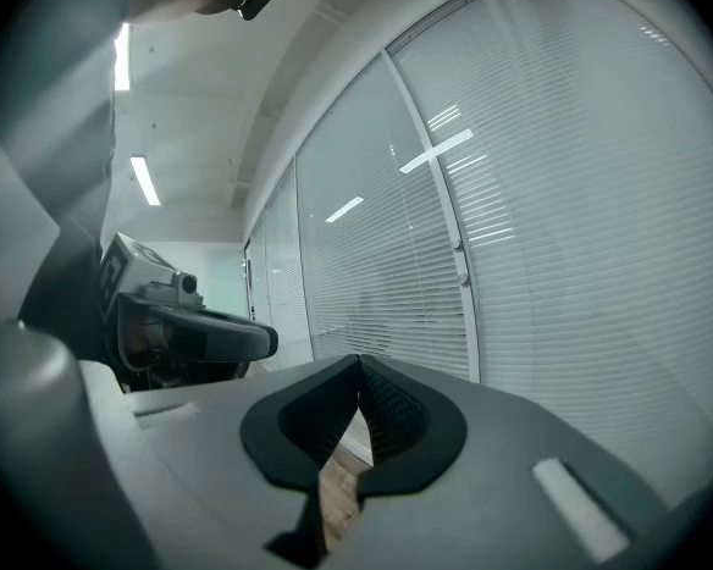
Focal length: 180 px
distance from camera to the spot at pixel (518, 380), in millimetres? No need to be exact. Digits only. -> 337
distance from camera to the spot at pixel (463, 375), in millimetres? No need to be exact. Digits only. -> 473
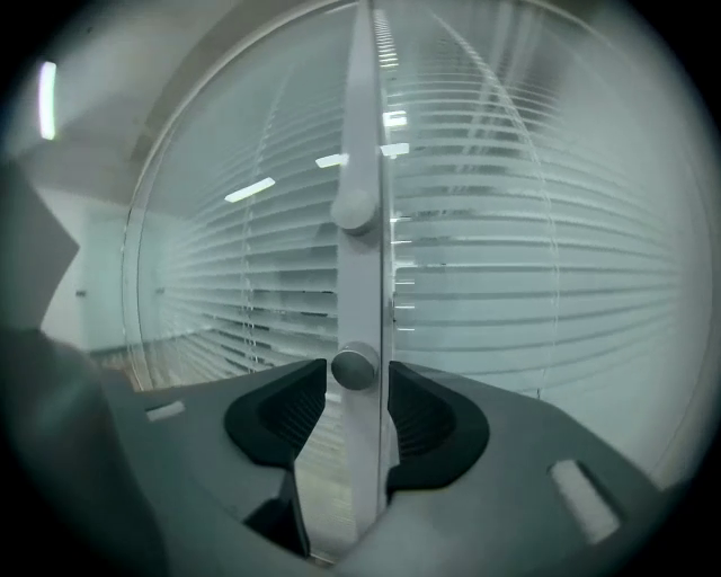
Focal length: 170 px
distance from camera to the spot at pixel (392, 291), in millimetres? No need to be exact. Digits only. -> 138
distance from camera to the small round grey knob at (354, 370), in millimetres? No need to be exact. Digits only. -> 112
